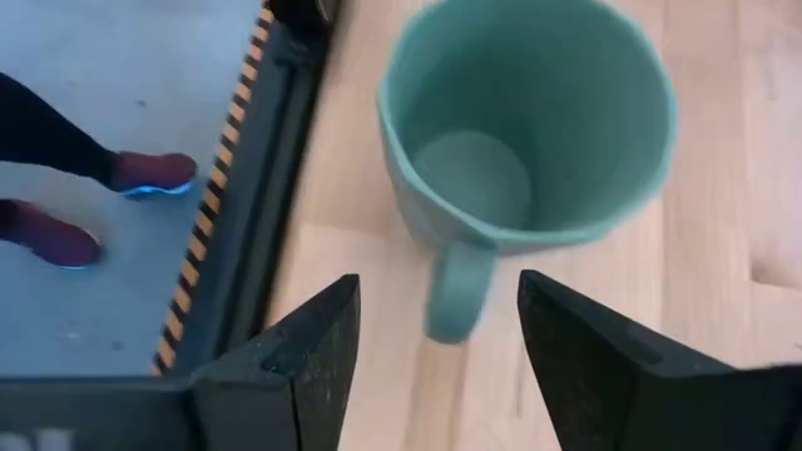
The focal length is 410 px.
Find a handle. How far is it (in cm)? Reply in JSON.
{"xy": [466, 261], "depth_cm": 12.0}
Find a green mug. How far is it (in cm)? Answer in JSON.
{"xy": [528, 104], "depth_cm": 17.7}
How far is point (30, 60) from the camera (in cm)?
115.9
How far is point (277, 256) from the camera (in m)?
0.20
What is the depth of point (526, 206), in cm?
20.4
